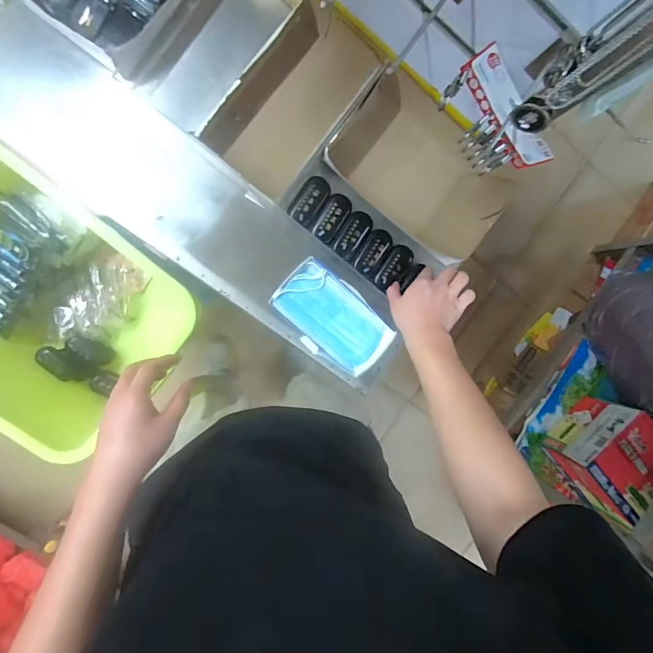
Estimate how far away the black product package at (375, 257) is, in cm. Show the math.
Endpoints: (385, 230), (361, 274)
Physical size ≈ 8.4 cm
Apparent size = √((385 - 361)² + (274 - 230)²) = 50 px
Focal length ≈ 370 px
Distance = focal length · physical size / apparent size = 370 · 8.4 / 50 = 62.2 cm
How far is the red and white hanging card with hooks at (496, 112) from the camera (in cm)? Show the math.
Endpoints: (472, 56), (529, 167)
Physical size ≈ 15.5 cm
Apparent size = √((529 - 472)² + (167 - 56)²) = 125 px
Distance = focal length · physical size / apparent size = 370 · 15.5 / 125 = 45.9 cm
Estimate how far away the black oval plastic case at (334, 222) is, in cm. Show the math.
Endpoints: (345, 196), (318, 239)
Physical size ≈ 8.3 cm
Apparent size = √((345 - 318)² + (239 - 196)²) = 51 px
Distance = focal length · physical size / apparent size = 370 · 8.3 / 51 = 60.2 cm
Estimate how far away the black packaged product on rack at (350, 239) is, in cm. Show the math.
Endpoints: (366, 213), (338, 255)
Physical size ≈ 8.3 cm
Apparent size = √((366 - 338)² + (255 - 213)²) = 50 px
Distance = focal length · physical size / apparent size = 370 · 8.3 / 50 = 61.4 cm
